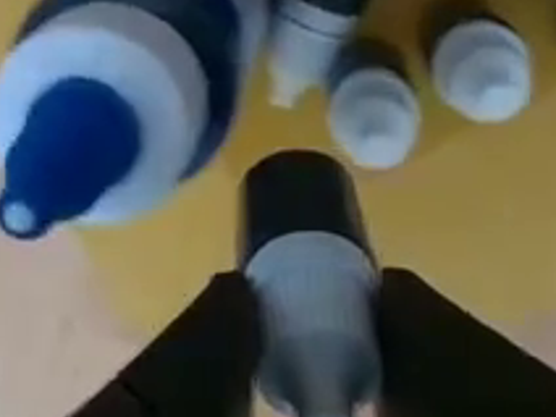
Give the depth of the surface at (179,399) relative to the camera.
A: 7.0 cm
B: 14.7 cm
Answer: A
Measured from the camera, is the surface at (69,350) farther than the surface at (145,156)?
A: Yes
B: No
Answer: A
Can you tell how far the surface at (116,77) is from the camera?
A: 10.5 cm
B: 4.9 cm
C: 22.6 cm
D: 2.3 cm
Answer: A
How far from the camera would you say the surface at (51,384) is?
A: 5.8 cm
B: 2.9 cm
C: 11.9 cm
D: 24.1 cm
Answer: D
